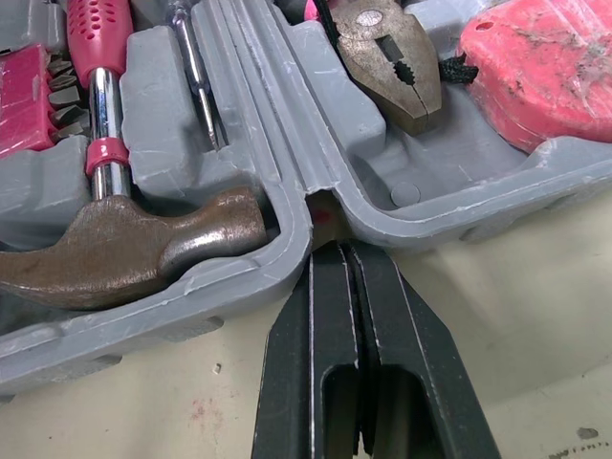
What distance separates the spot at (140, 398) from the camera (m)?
Somewhere near 0.094 meters.
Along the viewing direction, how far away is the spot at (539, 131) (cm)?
9.7 centimeters, roughly.
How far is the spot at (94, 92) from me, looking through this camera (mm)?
I'd say 115 millimeters.
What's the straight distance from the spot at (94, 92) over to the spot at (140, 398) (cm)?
Somewhere around 9.1 centimeters.
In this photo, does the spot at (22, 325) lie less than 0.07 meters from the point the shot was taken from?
Nope.
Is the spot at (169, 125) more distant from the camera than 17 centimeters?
Nope.
